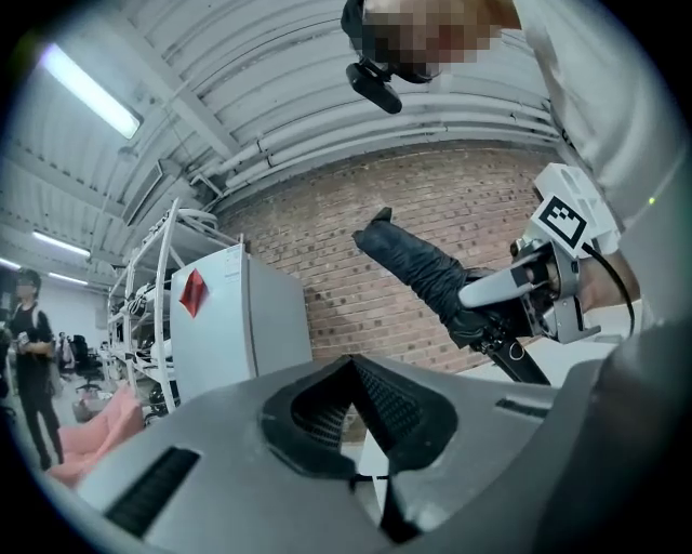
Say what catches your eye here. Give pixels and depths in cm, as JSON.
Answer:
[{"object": "umbrella", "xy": [416, 266], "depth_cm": 19.8}]

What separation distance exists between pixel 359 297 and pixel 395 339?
1.109ft

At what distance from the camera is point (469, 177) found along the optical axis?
1029 millimetres

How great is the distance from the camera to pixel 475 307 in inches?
5.69

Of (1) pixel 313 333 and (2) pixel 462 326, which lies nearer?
(2) pixel 462 326

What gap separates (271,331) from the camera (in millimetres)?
614

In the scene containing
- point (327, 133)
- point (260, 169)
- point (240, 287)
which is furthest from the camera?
point (260, 169)

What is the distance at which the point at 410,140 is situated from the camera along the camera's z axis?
1201 millimetres

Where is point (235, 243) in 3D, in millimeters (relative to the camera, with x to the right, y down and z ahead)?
(-916, -259, 1171)

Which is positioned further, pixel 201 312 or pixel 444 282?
pixel 201 312

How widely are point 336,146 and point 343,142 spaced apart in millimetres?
66

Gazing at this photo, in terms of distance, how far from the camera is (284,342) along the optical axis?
682mm

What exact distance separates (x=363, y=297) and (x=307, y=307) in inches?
15.09

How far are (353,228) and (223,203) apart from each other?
1567mm

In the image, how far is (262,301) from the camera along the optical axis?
59.9 cm

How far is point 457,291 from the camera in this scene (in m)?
0.162

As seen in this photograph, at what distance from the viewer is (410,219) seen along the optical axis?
1.056 m

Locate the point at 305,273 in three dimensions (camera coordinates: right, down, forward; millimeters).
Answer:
(-294, -17, 1124)
